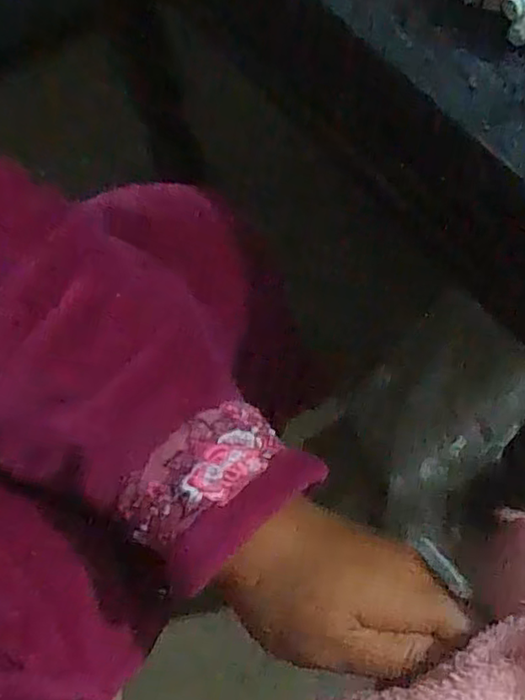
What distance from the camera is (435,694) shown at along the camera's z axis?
217 mm

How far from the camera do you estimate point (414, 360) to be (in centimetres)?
64.8

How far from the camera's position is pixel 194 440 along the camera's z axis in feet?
0.958

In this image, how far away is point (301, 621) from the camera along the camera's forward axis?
25.2 centimetres

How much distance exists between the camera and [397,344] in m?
0.644

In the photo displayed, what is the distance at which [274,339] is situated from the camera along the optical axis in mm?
693
